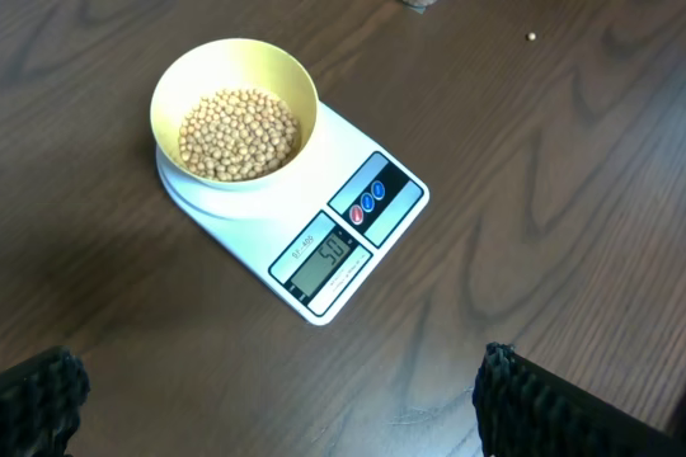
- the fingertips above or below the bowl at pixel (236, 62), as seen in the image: below
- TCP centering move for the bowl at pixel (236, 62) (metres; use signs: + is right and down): (-0.038, -0.047)
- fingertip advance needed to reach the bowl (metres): 0.277
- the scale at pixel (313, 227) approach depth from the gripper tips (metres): 0.224
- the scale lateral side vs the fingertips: right
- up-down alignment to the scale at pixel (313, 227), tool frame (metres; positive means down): 0.071
